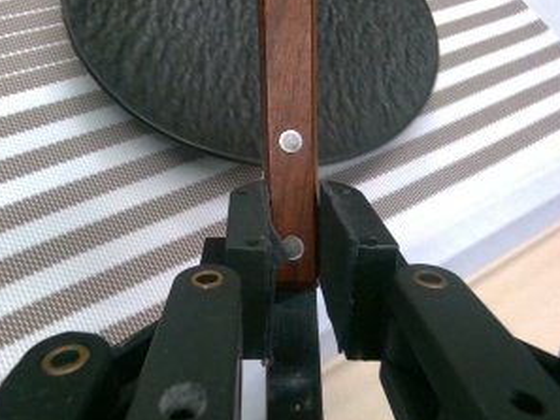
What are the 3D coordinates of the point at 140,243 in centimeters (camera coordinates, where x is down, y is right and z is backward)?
(1.5, -6.2, -17.8)

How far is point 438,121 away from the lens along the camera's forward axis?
252 mm

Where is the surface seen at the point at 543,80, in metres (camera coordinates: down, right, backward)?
(-0.090, 0.181, -0.294)

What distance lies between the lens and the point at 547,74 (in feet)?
0.975

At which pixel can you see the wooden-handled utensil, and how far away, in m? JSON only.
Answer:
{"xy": [289, 127], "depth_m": 0.100}

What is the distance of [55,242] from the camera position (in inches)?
6.65

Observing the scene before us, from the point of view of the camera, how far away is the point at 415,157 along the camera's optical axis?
23.7 centimetres

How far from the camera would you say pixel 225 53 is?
222 millimetres

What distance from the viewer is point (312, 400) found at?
0.290 ft

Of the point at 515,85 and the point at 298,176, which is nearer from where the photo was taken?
the point at 298,176

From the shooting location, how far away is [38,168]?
0.588 ft

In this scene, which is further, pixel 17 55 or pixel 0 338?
pixel 17 55

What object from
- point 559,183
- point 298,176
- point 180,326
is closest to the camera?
point 180,326

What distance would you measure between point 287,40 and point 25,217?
140mm

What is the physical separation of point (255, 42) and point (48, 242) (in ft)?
0.496

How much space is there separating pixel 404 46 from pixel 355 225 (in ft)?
0.648

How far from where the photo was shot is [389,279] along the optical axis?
0.254 feet

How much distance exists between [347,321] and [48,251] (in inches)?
5.59
